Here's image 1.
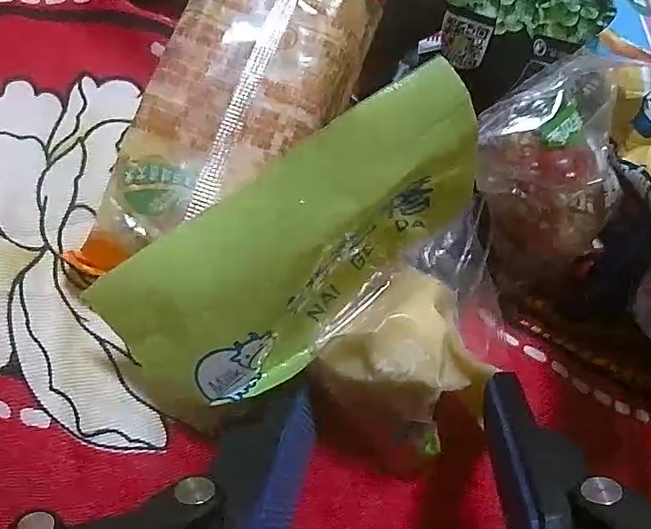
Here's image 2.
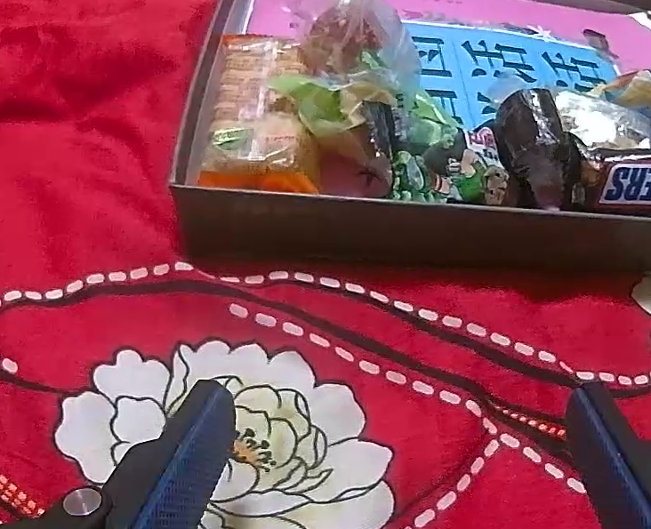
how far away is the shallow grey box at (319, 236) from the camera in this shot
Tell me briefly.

It's about 19.3 cm away.

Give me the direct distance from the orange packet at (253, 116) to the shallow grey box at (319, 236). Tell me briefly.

About 5.6 cm.

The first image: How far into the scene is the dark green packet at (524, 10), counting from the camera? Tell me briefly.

12.0 cm.

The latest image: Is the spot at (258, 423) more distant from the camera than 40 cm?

No

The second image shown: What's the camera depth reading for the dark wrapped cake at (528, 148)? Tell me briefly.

Approximately 19.7 cm.

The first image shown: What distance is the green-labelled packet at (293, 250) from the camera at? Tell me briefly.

9.3 cm or so.

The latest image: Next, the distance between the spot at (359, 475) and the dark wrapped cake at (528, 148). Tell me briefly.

I'd say 13.4 cm.

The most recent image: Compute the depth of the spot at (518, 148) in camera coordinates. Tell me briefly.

20.1 cm or so.

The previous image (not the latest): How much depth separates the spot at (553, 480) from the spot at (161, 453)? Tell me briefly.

2.9 cm.

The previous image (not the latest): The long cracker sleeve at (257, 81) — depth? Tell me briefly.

Around 11.3 cm.

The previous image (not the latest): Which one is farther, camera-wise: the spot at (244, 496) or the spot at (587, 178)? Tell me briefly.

The spot at (587, 178) is further away.

